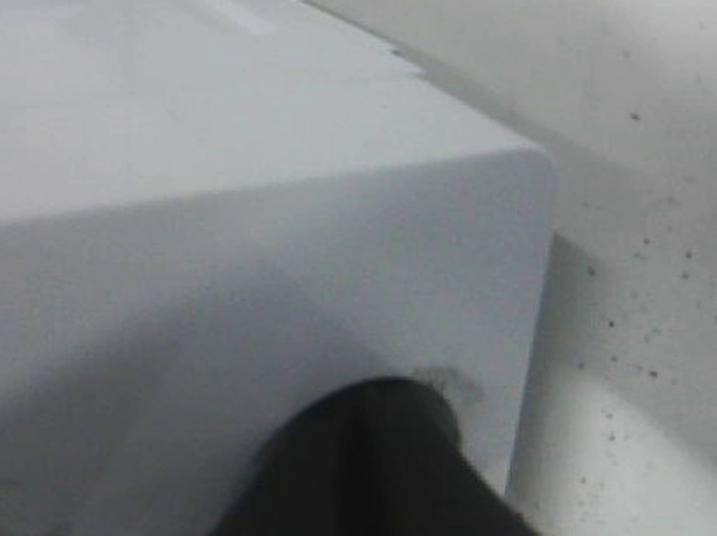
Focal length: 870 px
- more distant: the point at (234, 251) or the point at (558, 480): the point at (558, 480)
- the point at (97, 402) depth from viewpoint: 0.087 m
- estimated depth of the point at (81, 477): 0.090 m
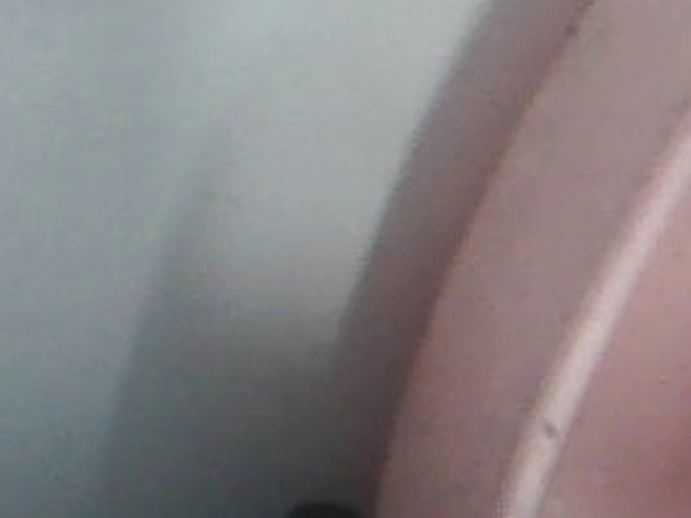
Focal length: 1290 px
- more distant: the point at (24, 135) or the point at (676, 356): the point at (676, 356)
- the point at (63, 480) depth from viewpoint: 0.099 m
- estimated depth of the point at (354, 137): 0.102 m
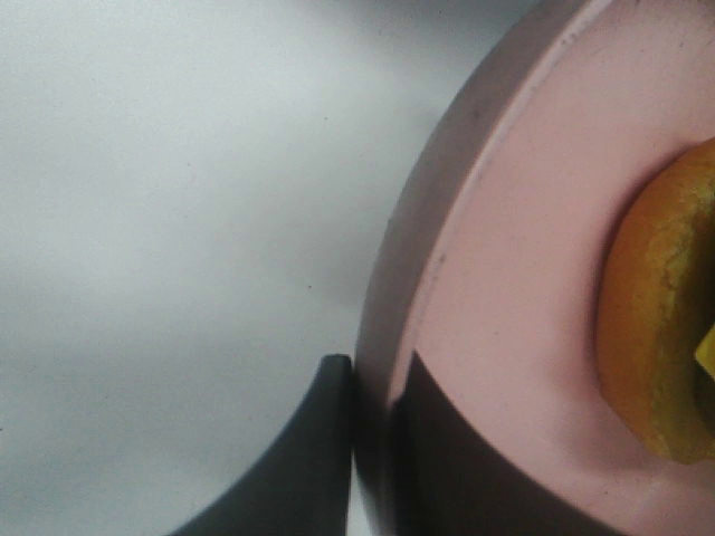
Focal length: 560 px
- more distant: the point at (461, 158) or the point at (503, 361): the point at (503, 361)
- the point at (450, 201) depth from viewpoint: 0.088 m
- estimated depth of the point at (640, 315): 0.155 m
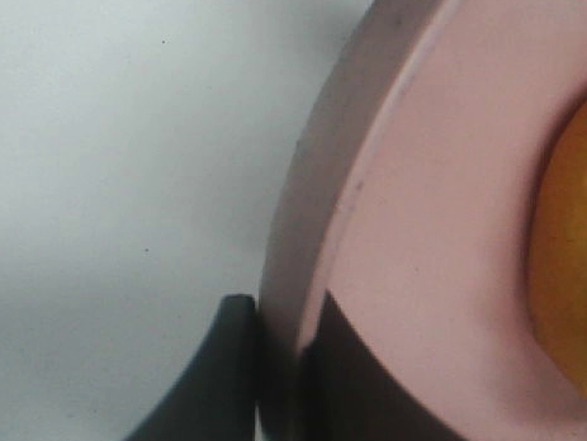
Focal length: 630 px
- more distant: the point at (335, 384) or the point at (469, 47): the point at (469, 47)
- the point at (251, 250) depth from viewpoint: 0.266 m
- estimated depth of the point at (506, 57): 0.137 m
